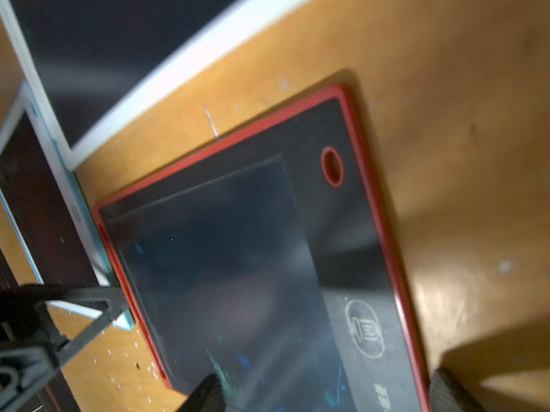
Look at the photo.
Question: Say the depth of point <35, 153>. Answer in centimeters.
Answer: approximately 27.3 centimeters

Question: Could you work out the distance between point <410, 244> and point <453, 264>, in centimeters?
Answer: approximately 1.2 centimeters

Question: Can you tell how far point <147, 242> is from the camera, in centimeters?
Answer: approximately 18.1 centimeters

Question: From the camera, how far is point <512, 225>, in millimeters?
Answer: approximately 62 millimeters

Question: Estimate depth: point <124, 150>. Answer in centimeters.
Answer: approximately 17.1 centimeters

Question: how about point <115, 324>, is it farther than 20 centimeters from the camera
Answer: yes

